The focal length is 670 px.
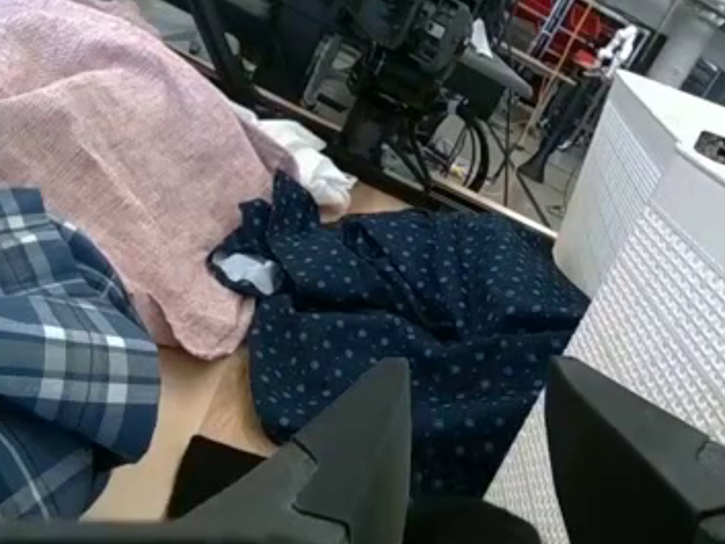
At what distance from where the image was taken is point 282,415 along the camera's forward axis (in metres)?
0.344

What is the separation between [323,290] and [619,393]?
0.343m

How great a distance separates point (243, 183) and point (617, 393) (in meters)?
0.444

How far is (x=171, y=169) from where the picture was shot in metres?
0.472

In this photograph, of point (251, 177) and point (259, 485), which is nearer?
point (259, 485)

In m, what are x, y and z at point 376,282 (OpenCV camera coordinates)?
(0.010, 0.007, 0.440)

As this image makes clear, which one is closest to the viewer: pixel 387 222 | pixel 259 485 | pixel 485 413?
pixel 259 485

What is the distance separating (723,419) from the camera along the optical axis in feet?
0.539

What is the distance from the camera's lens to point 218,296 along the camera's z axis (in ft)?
1.381

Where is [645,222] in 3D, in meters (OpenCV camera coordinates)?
(0.104, -0.018, 0.236)

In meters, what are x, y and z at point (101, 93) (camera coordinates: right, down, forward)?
(-0.172, -0.119, 0.450)

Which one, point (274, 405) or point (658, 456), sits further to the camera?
point (274, 405)

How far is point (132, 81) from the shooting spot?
477 millimetres

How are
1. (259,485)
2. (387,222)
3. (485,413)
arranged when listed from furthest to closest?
(387,222) > (485,413) > (259,485)

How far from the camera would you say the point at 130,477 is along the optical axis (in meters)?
0.281

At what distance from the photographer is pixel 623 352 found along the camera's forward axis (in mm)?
225

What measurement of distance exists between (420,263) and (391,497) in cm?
37.8

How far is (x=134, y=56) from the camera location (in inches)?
19.12

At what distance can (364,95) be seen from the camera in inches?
28.38

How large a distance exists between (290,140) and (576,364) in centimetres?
54.7

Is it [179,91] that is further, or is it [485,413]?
[179,91]

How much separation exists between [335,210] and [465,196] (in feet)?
0.656

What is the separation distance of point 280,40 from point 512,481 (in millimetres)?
1139
